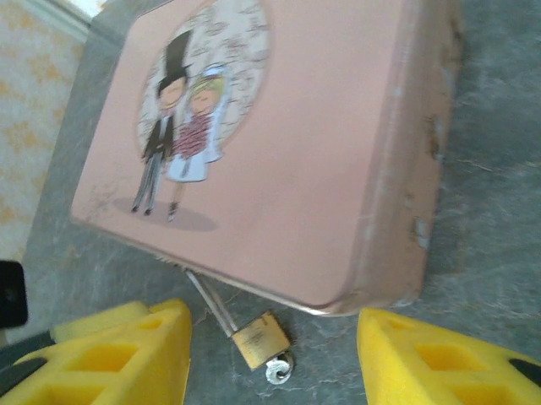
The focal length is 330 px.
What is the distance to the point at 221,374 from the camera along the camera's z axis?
0.236m

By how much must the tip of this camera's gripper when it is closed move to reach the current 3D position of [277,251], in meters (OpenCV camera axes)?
(0.001, -0.015, 0.037)

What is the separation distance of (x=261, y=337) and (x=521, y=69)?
0.208 m

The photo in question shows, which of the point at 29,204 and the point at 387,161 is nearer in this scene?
the point at 387,161

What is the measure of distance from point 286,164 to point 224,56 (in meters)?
0.086

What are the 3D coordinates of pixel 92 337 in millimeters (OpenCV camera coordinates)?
(-40, 31, 73)

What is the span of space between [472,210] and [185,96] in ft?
0.561

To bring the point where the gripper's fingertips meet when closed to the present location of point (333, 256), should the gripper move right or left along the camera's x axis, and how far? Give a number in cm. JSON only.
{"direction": "right", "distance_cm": 2.0}

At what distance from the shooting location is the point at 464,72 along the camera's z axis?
0.188 meters

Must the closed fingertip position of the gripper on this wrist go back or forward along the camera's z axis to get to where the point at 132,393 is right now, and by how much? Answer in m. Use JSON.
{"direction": "back", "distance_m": 0.036}

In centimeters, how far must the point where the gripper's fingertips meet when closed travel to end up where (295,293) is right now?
2.8

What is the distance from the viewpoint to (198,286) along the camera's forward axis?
268 mm

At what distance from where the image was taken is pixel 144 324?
80 millimetres

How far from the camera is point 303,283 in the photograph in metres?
0.119

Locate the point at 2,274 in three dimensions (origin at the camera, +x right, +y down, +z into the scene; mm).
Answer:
(-163, 45, 196)

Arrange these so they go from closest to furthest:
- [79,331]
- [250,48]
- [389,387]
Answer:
[389,387], [79,331], [250,48]

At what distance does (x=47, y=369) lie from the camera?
0.199ft

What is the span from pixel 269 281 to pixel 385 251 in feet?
0.148

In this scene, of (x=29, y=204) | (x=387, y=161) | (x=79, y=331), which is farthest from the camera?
(x=29, y=204)

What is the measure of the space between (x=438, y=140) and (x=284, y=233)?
3.92 inches

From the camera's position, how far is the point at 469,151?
0.176 m

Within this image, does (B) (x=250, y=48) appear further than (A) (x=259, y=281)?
Yes

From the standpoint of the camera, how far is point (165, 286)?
29.7 cm

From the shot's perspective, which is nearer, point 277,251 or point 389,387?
point 389,387

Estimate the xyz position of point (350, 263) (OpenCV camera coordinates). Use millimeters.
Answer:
(26, 22, 111)

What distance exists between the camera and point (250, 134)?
156 millimetres

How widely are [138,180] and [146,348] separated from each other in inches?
6.12
